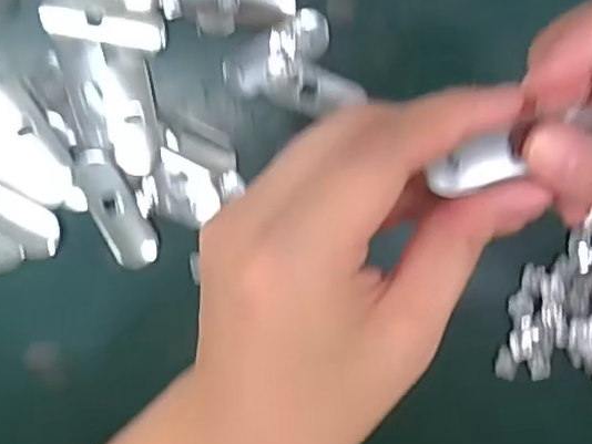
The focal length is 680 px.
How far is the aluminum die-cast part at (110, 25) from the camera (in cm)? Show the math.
Edges: (40, 18), (166, 39)
Actual size ≈ 5.5 cm
Apparent size = √((166 − 40)² + (39 − 18)²) = 128 px
Distance from the camera = focal length × actual size ÷ apparent size = 680 × 5.5 ÷ 128 = 29.2 cm
